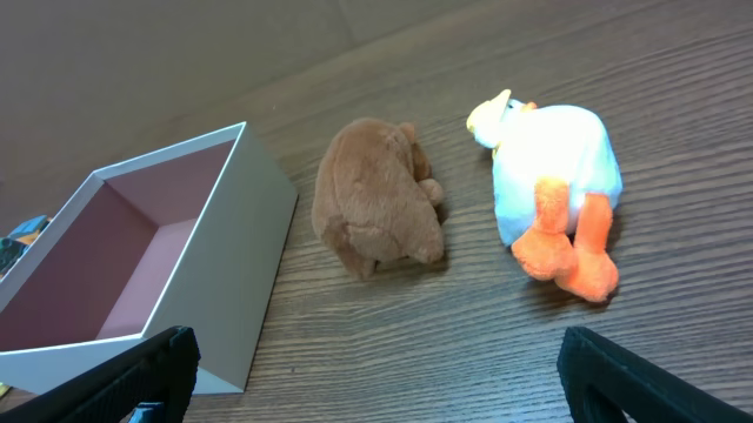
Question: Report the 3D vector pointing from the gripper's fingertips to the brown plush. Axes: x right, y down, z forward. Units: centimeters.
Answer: (0.1, -2.8, 13.8)

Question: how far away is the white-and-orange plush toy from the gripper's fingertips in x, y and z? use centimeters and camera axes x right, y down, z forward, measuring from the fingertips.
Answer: (9.9, -5.0, 10.8)

